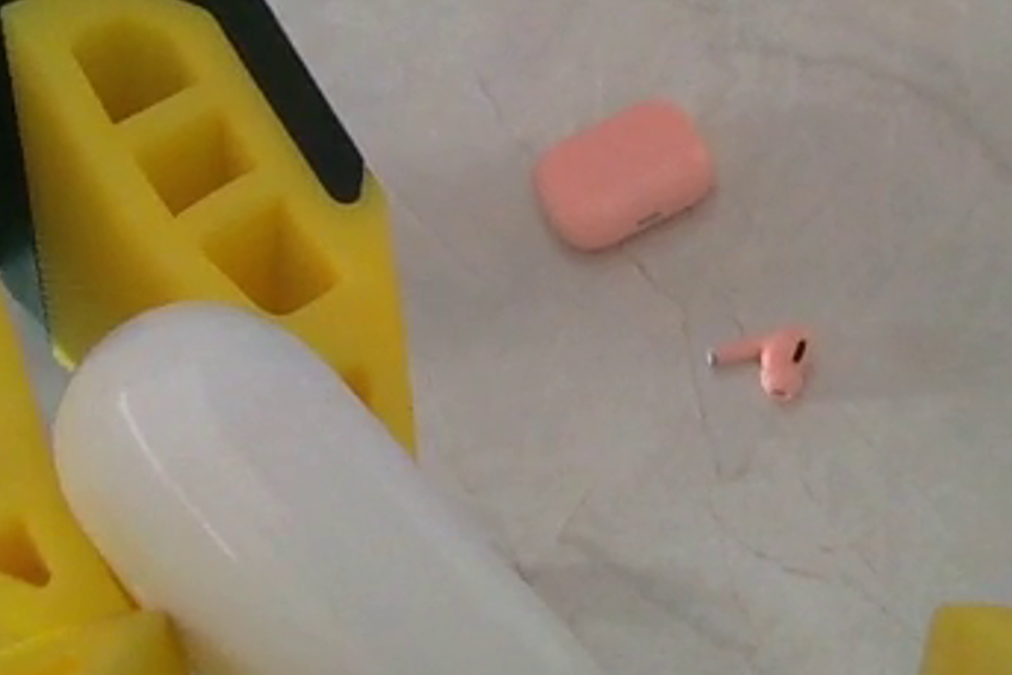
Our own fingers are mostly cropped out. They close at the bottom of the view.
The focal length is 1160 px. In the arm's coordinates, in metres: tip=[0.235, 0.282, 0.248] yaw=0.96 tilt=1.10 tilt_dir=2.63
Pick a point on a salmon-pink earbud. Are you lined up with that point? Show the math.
Salmon-pink earbud: at (780, 355)
Spot straight below the gripper: (559, 670)
Offset right in the image ~ 0.027 m
Offset up in the image ~ 0.152 m
Image right, in the arm's axes = (cos(yaw), sin(yaw)) = (cos(0.96), sin(0.96)) = (0.574, 0.819)
Image up, in the arm's axes = (-sin(yaw), cos(yaw)) = (-0.819, 0.574)
Move = offset right * image right + offset up * image up = 0.027 * (0.574, 0.819) + 0.152 * (-0.819, 0.574) = (-0.109, 0.109) m
Goal = tip + move = (0.235, 0.282) + (-0.109, 0.109) = (0.126, 0.391) m
Distance to move = sqrt((-0.109)**2 + 0.109**2) = 0.154 m
Lined up (within 0.02 m)? 0.154 >= 0.02, so no
